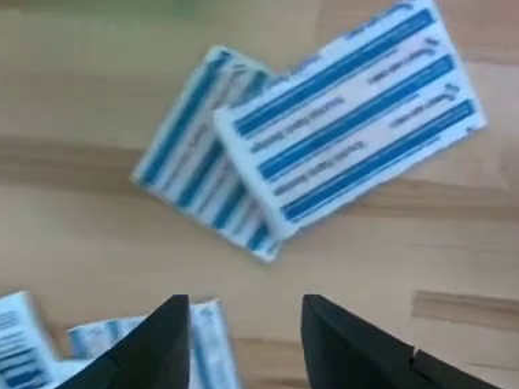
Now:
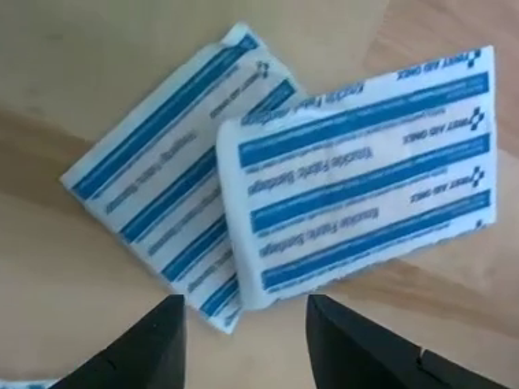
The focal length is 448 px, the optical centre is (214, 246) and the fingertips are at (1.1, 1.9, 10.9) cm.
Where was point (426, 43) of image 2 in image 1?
[364, 6]
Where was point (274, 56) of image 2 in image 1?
[248, 58]
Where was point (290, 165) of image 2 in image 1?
[278, 126]
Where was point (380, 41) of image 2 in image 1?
[323, 20]
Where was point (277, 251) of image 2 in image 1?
[287, 190]
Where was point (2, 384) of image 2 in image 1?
[130, 320]
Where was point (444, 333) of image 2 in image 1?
[476, 234]
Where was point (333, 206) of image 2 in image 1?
[323, 147]
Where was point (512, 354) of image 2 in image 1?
out of view
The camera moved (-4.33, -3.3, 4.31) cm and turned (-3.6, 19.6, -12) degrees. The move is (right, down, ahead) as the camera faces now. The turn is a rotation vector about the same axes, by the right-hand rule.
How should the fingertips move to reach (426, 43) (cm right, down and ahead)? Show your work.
In image 1: (364, 6)
Lens distortion: small
Corrected for the turn = (364, 6) rotated by (3.6, -19.6, 12) degrees = (256, 7)
Shift in x = 256 − 426 = -170 px
Pixels from centre = 256 − 214 = 42 px
Depth = (focal length × move right − pixels from centre × move ahead) ÷ shift = (448 × (-4.33) − 42 × 4.31) ÷ (-170) = (-1939.84 − 181.02) ÷ (-170) = -2120.86 ÷ (-170) = 12.5 cm
Right of the camera = (x − centre x) × depth ÷ focal length = (426 − 214) × 12.5 ÷ 448 = 5.9 cm
Down from the camera = (y − centre y) × depth ÷ focal length = (43 − 246) × 12.5 ÷ 448 = -5.7 cm
Offset = (right, down, depth) − fingertips = (5.9, -5.7, 12.5) − (1.1, 1.9, 10.9) = (4.8, -7.6, 1.6) cm
Would the fingertips close on that exact spot? no
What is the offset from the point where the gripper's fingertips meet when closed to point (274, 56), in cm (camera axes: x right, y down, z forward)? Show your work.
In image 1: (248, 58)
Lens distortion: small
Corrected for the turn = (248, 58) rotated by (3.6, -19.6, 12) degrees = (136, 15)
Shift in x = 136 − 274 = -138 px
Pixels from centre = 136 − 214 = -78 px
Depth = (focal length × move right − pixels from centre × move ahead) ÷ shift = (448 × (-4.33) − (-78) × 4.31) ÷ (-138) = (-1939.84 − (-336.18)) ÷ (-138) = -1603.66 ÷ (-138) = 11.6 cm
Right of the camera = (x − centre x) × depth ÷ focal length = (274 − 214) × 11.6 ÷ 448 = 1.6 cm
Down from the camera = (y − centre y) × depth ÷ focal length = (56 − 246) × 11.6 ÷ 448 = -4.9 cm
Offset = (right, down, depth) − fingertips = (1.6, -4.9, 11.6) − (1.1, 1.9, 10.9) = (0.5, -6.8, 0.7) cm
Would the fingertips close on that exact spot? no
